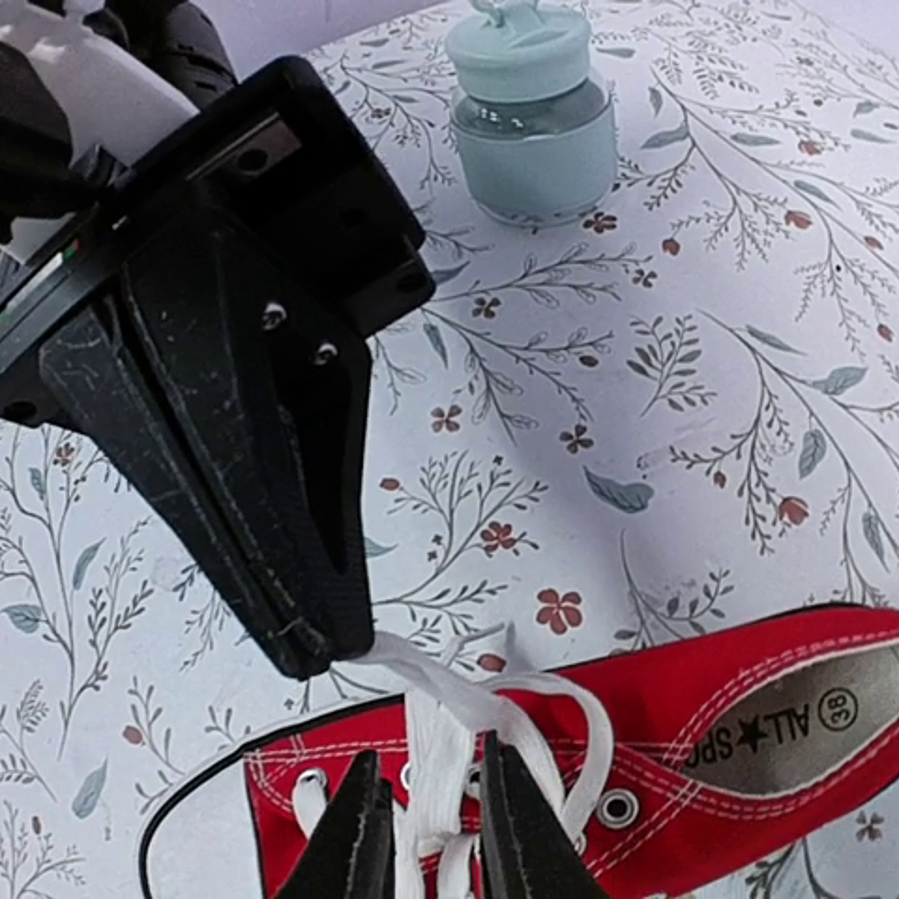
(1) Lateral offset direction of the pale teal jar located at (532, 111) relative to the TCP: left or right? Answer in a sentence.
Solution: Measured against the claw, the pale teal jar located at (532, 111) lies right.
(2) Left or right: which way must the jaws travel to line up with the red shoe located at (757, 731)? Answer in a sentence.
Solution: From the hand's current position, the red shoe located at (757, 731) is to the right.
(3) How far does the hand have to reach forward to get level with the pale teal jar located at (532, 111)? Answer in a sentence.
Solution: The axial distance from the jaws to the pale teal jar located at (532, 111) is 22.8 cm.
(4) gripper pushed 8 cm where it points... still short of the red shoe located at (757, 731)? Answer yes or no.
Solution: no
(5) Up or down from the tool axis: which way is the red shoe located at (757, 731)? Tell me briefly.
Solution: Go down.
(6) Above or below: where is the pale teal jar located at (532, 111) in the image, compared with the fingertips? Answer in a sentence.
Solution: In the image, the pale teal jar located at (532, 111) is above the fingertips.
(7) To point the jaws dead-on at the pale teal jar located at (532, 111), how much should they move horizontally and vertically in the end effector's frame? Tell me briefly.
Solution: Move 4.7 cm to the right and 11.3 cm up.
